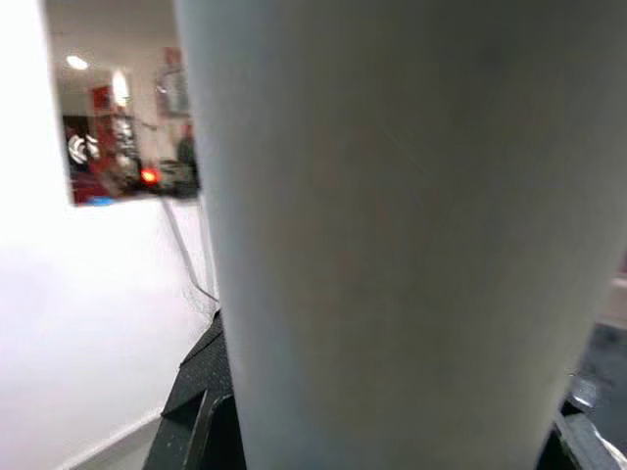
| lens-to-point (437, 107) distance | 3.8cm |
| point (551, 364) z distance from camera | 5.3cm |
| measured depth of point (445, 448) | 5.5cm |
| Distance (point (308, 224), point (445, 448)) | 3.8cm |
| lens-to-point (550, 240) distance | 4.4cm |
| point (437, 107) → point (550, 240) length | 2.0cm |
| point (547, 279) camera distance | 4.6cm |
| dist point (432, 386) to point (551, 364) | 1.7cm |
